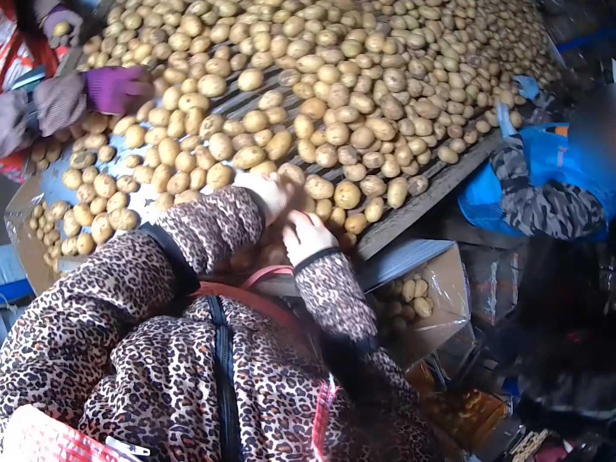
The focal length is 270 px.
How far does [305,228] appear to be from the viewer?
0.409 meters

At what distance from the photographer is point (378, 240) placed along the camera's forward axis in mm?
514

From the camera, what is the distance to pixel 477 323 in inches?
38.21

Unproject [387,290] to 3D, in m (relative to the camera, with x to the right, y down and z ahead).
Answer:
(0.209, 0.154, 0.676)

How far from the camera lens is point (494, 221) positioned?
698mm

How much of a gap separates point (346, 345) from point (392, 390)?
93mm

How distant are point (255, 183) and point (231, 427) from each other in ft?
1.078

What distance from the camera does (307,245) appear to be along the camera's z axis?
40.5 cm

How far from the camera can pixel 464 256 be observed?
3.086 feet

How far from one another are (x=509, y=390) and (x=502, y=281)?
491mm

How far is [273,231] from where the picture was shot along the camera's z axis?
0.475 m

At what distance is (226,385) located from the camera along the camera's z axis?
6.77 inches

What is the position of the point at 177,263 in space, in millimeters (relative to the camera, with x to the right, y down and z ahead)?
(-147, 36, 278)

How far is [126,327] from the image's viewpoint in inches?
7.85

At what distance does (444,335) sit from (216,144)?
70.3 cm

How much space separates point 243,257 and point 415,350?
0.477 m

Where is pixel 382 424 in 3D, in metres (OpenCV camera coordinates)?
(0.081, 0.205, 0.225)

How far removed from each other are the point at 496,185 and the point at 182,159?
0.776 meters
